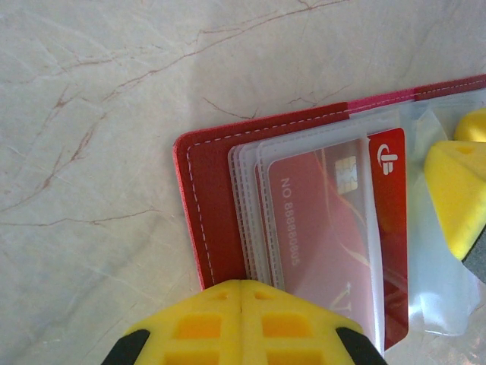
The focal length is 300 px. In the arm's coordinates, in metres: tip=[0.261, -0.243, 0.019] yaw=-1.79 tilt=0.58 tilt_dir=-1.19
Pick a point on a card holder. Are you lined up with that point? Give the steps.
Card holder: at (199, 206)
Spot straight below the gripper: (235, 290)
Offset right in the picture ≈ -0.012 m
Offset up in the picture ≈ 0.030 m
Picture right, in the arm's axes = (cos(yaw), sin(yaw)) = (cos(-1.79), sin(-1.79)) = (-0.217, -0.976)
Picture up, in the arm's axes = (-sin(yaw), cos(yaw)) = (0.976, -0.217)
Move = offset right · picture right + offset up · picture up = -0.012 · (-0.217, -0.976) + 0.030 · (0.976, -0.217) = (0.032, 0.005) m
New position = tip + move = (0.261, -0.243) + (0.032, 0.005) = (0.293, -0.238) m
Distance to move = √(0.032² + 0.005²) = 0.032 m
Lined up (within 0.02 m)? 0.032 ≥ 0.02, so no
